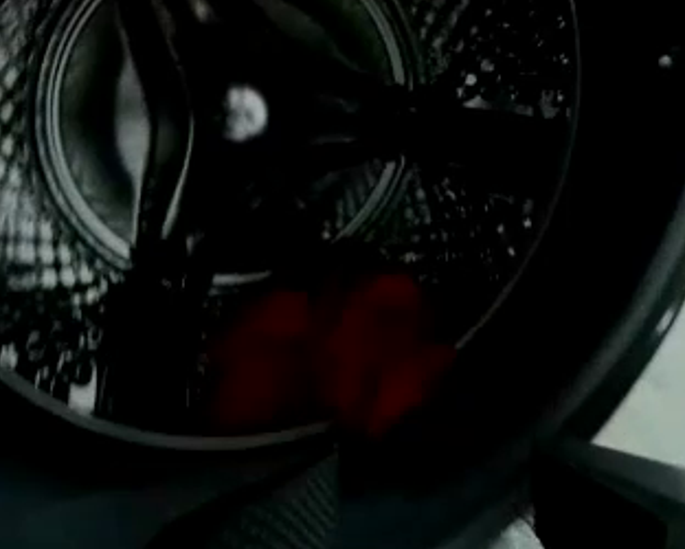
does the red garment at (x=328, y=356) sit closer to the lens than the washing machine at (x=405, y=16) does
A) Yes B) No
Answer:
A)
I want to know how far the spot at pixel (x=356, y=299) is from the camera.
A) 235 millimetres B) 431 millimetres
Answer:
A)
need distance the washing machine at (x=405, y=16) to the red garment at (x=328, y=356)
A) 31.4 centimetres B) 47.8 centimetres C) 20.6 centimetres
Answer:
B)
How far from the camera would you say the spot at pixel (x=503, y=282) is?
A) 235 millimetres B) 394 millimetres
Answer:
A)
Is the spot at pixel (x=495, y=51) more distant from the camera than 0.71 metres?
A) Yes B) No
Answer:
B)
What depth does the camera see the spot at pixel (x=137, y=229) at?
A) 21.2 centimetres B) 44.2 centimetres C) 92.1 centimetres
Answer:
B)
